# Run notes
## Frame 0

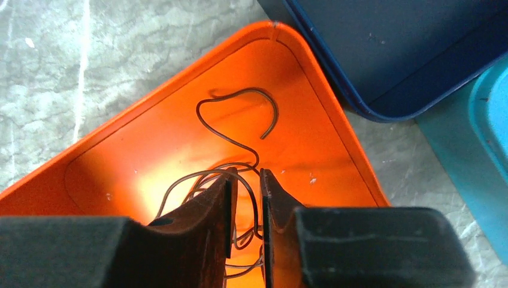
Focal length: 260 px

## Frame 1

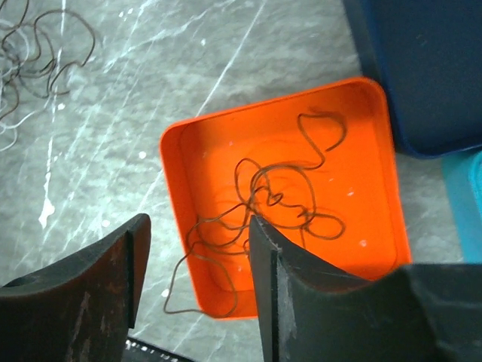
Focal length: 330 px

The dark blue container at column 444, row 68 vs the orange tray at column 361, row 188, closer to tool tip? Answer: the orange tray
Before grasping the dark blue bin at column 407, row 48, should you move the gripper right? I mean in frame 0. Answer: yes
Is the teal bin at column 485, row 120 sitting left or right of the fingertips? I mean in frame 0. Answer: right
